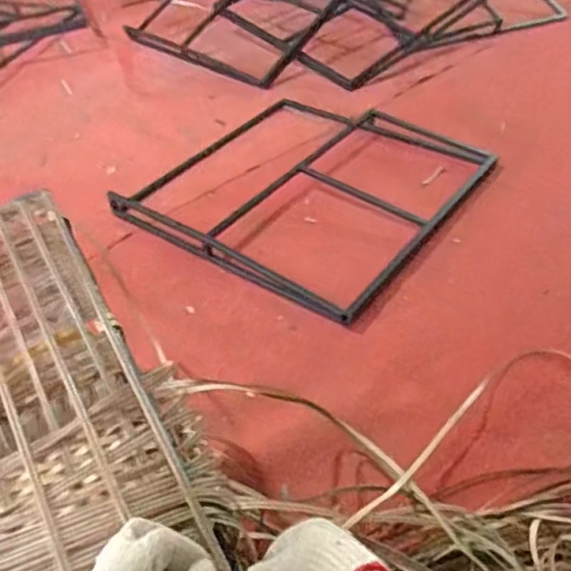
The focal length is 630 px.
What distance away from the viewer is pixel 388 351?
105.4 centimetres

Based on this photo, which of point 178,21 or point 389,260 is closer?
point 389,260

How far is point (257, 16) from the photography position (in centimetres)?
226.2

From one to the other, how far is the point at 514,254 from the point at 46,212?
0.876 m

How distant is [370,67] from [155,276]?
1.032 meters

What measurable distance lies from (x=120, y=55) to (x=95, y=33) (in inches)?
8.33

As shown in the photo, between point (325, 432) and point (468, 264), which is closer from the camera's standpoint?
point (325, 432)

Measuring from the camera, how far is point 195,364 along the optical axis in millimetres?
1087

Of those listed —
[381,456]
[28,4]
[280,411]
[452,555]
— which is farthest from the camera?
[28,4]

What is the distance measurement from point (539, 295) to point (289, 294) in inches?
18.03

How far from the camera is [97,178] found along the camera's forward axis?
1517 millimetres

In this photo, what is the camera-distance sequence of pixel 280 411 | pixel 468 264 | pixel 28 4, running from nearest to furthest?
1. pixel 280 411
2. pixel 468 264
3. pixel 28 4

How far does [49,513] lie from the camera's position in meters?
0.488

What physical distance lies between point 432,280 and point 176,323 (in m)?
0.478

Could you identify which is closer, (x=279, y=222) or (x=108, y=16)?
(x=279, y=222)

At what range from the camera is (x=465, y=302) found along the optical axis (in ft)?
3.702

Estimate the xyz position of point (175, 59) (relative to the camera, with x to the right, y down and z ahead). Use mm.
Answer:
(-349, -718, 1996)

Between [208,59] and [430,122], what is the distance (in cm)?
76.2

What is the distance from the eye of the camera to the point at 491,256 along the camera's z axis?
1.225 metres

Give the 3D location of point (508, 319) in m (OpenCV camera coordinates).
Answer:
(0.390, 0.059, 1.097)

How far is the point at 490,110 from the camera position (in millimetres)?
1652

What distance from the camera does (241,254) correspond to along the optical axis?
1250 mm

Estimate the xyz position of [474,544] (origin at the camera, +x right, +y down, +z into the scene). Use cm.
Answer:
(23.1, 31.7, 76.9)
